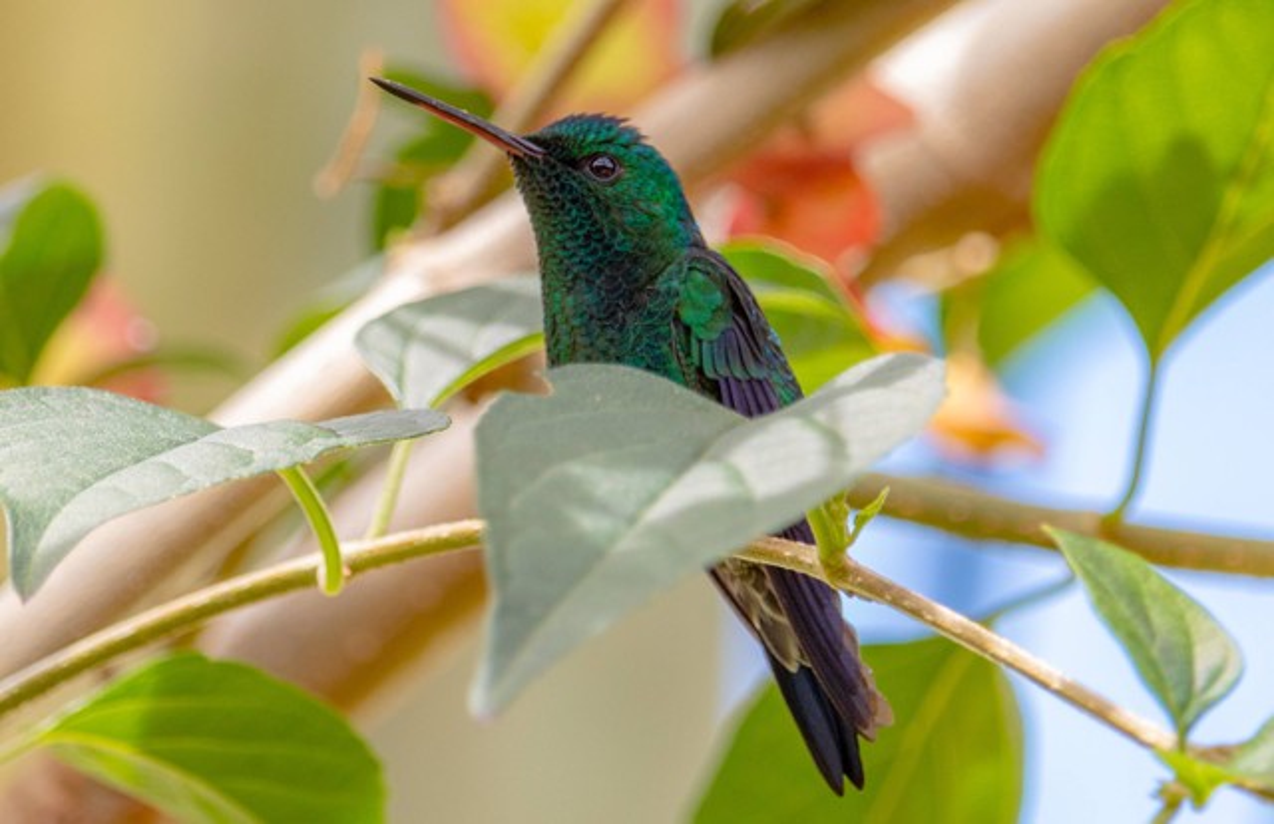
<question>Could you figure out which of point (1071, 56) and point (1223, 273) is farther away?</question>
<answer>point (1071, 56)</answer>
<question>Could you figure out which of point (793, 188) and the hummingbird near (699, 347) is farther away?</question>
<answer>point (793, 188)</answer>
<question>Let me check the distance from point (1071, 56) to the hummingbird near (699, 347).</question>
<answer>3.5 in</answer>
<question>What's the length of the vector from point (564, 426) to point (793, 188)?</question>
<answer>6.6 in</answer>
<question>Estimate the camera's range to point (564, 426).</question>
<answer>6.7 in</answer>
